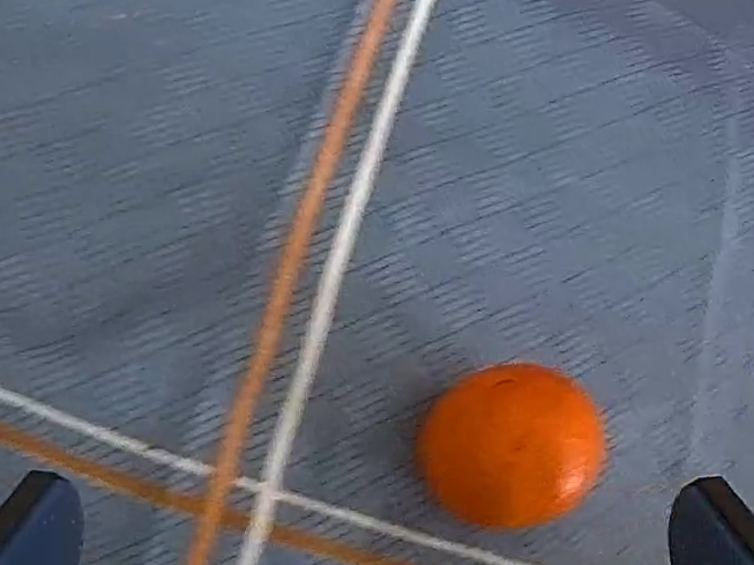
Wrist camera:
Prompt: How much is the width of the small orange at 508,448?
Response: The small orange at 508,448: about 36 millimeters.

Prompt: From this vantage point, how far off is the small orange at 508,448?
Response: Roughly 124 millimeters.

